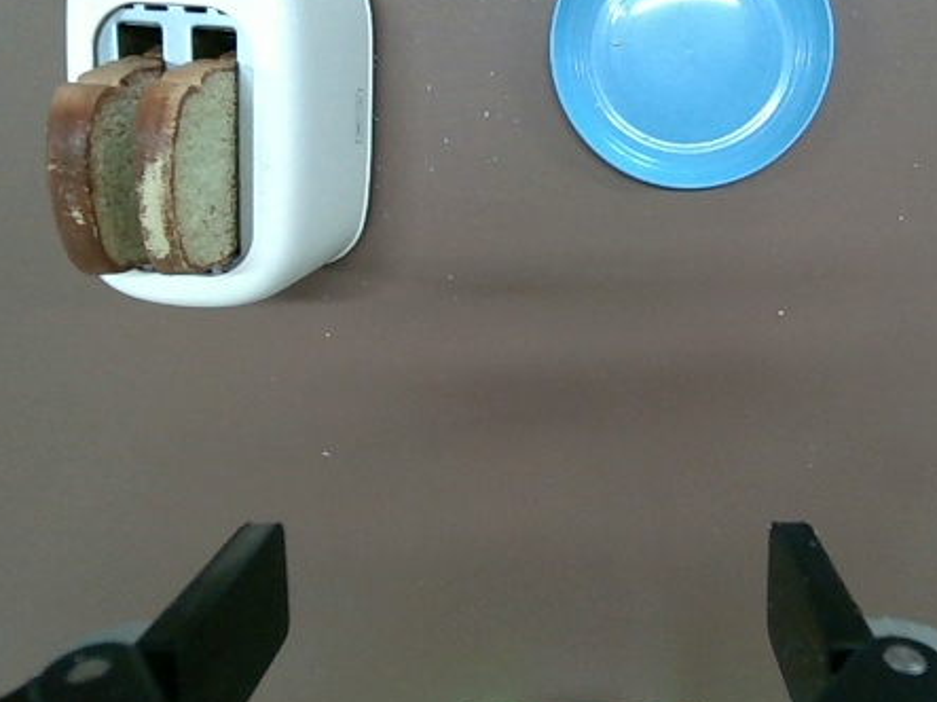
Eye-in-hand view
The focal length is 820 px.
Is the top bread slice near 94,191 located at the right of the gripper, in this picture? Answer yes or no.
No.

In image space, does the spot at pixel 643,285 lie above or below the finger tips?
The spot at pixel 643,285 appears above the finger tips in the camera image.

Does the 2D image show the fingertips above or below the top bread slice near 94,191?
In the 2D image, the fingertips are below the top bread slice near 94,191.

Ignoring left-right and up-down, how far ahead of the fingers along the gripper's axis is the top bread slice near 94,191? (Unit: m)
The top bread slice near 94,191: 0.233 meters.

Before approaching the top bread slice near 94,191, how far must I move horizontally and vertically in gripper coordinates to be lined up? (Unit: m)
Go 0.225 meters left and 0.061 meters up.

